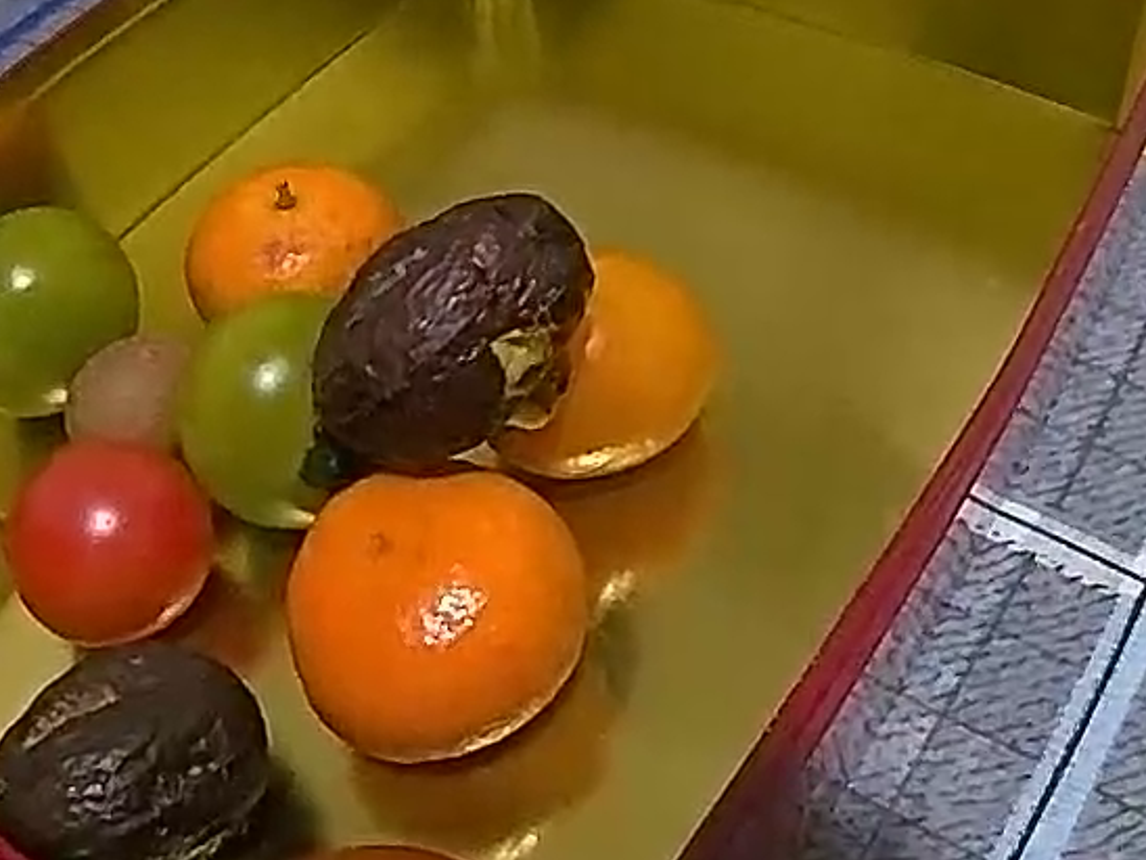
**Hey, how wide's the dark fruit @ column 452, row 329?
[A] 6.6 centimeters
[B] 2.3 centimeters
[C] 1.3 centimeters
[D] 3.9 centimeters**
D

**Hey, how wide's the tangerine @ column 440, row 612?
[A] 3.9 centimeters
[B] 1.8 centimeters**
A

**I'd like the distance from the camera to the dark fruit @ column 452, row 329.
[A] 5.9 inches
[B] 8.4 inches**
A

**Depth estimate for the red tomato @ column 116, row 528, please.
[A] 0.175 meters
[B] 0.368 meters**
A

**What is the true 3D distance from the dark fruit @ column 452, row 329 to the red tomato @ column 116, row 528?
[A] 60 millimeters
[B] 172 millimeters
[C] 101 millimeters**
A

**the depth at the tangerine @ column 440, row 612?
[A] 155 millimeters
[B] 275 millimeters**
A

